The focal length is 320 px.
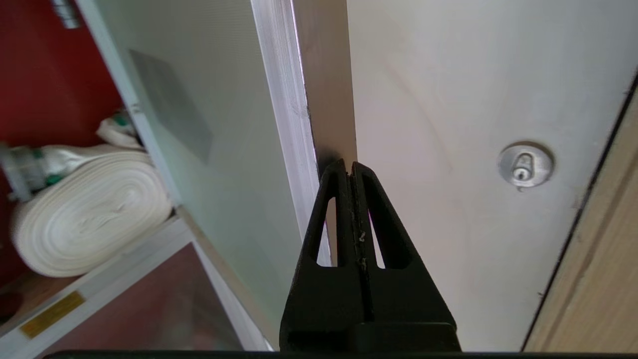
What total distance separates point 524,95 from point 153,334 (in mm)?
862

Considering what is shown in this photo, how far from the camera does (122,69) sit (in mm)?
536

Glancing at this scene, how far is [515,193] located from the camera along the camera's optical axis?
342 mm

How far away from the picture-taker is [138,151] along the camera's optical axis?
0.653 meters

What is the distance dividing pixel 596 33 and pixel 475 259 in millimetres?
273

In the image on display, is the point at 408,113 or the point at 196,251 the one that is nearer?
the point at 408,113

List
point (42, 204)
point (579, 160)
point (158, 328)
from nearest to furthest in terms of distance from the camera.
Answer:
point (579, 160) < point (42, 204) < point (158, 328)

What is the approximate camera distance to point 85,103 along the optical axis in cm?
66.2

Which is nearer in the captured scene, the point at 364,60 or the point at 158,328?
the point at 364,60

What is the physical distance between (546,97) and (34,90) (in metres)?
0.803

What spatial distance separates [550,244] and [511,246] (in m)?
0.040

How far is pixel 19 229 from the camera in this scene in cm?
53.9

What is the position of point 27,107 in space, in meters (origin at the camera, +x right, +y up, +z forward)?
(-0.545, 0.134, 0.593)

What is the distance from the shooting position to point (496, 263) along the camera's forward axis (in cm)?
39.7

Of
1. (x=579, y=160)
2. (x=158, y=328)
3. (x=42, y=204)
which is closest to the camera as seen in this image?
(x=579, y=160)

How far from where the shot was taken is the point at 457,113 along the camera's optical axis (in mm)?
341

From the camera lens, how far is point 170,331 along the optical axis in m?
0.788

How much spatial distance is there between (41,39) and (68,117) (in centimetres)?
14.5

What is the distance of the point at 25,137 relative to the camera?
1.970 feet

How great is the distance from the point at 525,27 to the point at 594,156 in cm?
13.1

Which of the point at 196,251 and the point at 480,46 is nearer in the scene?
the point at 480,46

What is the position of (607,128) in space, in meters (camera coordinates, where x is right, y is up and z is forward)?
(0.244, 0.043, 0.270)

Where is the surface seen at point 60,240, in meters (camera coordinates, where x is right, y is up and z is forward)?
(-0.480, -0.113, 0.587)
